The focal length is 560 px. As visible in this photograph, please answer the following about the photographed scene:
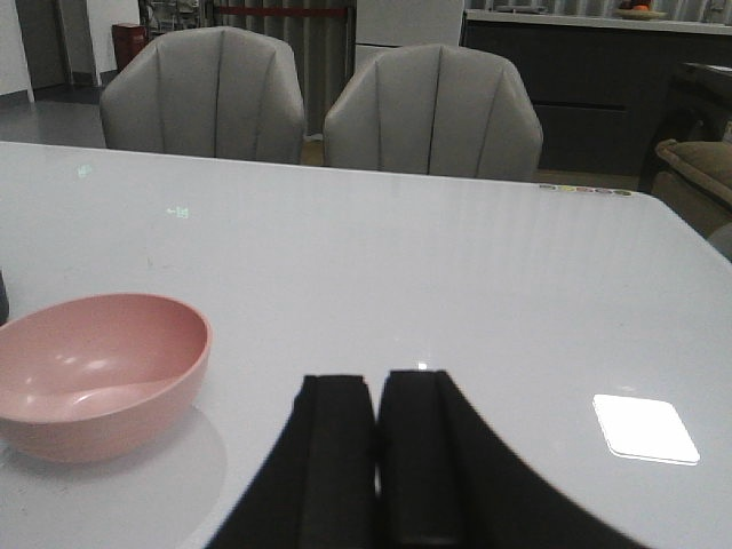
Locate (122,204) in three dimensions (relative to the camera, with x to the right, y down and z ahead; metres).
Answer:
(-0.306, -0.073, 0.724)

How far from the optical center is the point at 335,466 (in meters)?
0.087

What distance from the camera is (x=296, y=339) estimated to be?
465 mm

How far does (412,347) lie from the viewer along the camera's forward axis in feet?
1.520

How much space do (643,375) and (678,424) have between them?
2.23 inches

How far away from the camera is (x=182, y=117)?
137.1 centimetres

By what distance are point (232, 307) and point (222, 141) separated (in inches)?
38.51

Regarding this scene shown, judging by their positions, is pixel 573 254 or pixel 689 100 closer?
pixel 573 254

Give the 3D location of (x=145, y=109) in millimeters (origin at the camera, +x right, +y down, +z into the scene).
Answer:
(-508, -356, 1329)

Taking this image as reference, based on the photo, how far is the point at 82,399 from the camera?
369mm

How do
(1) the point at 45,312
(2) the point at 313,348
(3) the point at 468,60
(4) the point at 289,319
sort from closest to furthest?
(1) the point at 45,312 → (2) the point at 313,348 → (4) the point at 289,319 → (3) the point at 468,60

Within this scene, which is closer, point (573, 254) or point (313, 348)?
point (313, 348)

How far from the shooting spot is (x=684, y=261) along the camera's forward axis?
0.645m

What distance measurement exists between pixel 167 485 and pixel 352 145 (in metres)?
1.002

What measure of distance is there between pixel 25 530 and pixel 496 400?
29.6cm

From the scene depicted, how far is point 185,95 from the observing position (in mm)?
1362

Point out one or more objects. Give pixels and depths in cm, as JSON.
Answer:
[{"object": "bowl", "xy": [97, 371], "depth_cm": 38.3}]

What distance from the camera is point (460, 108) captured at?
1.263 metres
